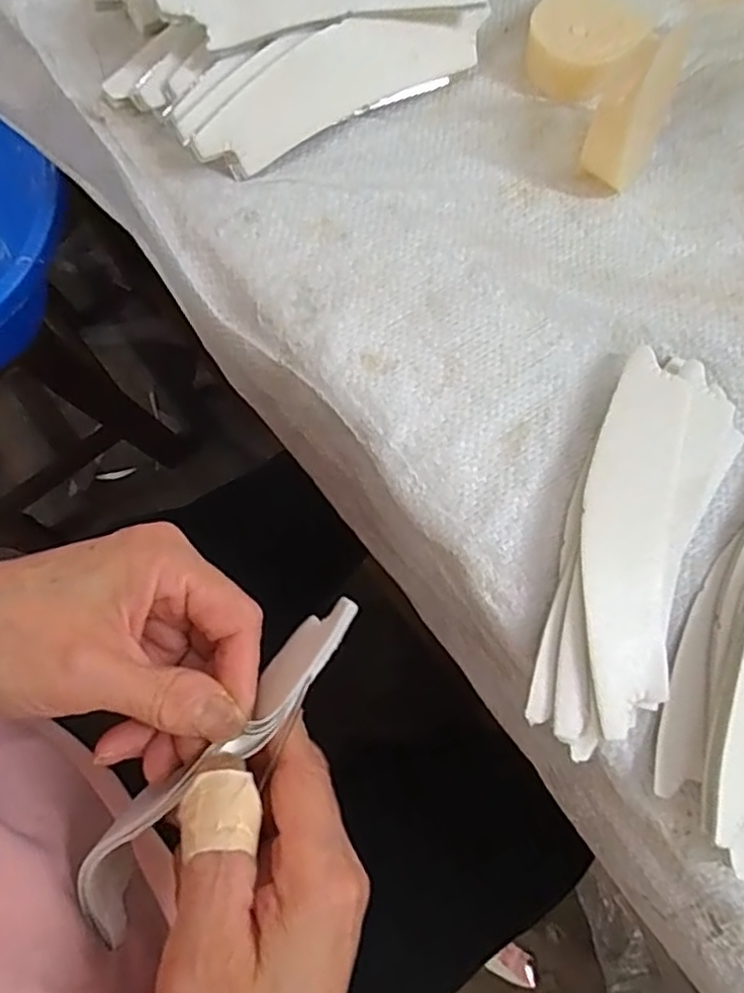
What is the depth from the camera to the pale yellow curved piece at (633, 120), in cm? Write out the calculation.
Edges: (677, 26), (609, 189)
Actual size across the line of sight ≈ 7.7 cm
Apparent size = sqrt((677 - 609)^2 + (189 - 26)^2) = 177 px
Focal length ≈ 650 px
Depth = focal length * actual size / apparent size = 650 * 7.7 / 177 = 28.3 cm
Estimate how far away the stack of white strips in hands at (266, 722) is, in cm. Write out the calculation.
Edges: (346, 598), (92, 928)
Actual size across the line of sight ≈ 14.1 cm
Apparent size = sqrt((346 - 92)^2 + (928 - 598)^2) = 416 px
Depth = focal length * actual size / apparent size = 650 * 14.1 / 416 = 22.0 cm
